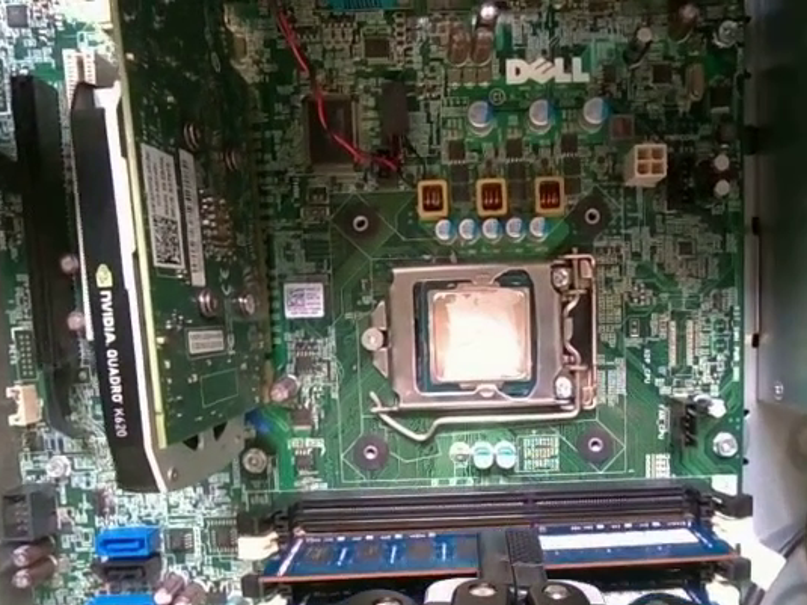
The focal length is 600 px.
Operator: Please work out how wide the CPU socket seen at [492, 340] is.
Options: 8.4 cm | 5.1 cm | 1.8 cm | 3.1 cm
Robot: 5.1 cm
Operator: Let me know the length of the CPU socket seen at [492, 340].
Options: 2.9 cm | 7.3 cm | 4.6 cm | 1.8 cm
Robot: 7.3 cm
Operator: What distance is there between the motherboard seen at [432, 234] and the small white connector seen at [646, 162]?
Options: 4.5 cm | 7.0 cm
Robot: 7.0 cm
